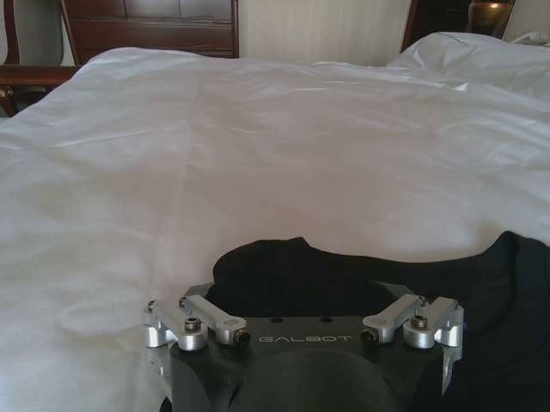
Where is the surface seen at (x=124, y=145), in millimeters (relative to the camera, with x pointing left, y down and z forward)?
(187, -80, 415)

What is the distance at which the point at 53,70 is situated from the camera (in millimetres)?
1062

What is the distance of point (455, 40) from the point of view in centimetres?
112.2

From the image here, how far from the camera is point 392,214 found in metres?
0.311

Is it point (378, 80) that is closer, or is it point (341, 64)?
point (378, 80)

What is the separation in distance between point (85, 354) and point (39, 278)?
0.239 ft

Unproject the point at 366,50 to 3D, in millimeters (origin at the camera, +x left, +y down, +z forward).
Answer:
(-821, -1472, 3094)

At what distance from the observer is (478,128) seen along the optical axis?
0.531 m

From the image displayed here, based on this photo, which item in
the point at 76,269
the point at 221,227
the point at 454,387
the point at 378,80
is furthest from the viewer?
the point at 378,80

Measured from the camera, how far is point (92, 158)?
38.3 centimetres

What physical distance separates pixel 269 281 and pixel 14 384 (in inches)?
5.19

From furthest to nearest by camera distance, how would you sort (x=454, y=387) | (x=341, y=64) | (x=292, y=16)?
(x=292, y=16) → (x=341, y=64) → (x=454, y=387)

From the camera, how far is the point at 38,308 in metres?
0.190

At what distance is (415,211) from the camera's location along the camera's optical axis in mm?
318

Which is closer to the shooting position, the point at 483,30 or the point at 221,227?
the point at 221,227

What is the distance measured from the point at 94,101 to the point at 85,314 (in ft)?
1.738

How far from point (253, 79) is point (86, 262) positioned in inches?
26.19

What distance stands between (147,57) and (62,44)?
6.790 ft

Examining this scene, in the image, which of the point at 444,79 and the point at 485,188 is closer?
the point at 485,188

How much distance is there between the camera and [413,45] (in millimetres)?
1301

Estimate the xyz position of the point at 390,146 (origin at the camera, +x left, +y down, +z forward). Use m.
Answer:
(-0.154, -0.087, 0.460)

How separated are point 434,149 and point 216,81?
1.597ft

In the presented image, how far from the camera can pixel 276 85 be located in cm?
74.3
